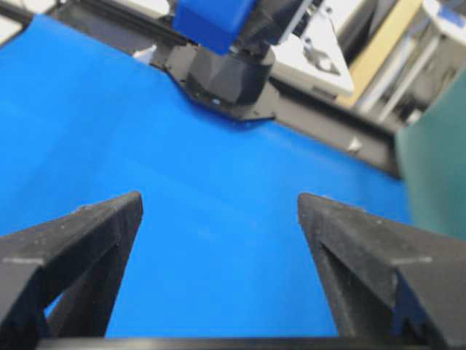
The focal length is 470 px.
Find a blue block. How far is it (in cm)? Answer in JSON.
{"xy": [212, 23], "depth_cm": 27.8}
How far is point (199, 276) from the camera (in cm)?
50.0
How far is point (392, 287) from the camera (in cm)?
9.0
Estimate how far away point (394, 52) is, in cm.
234.1
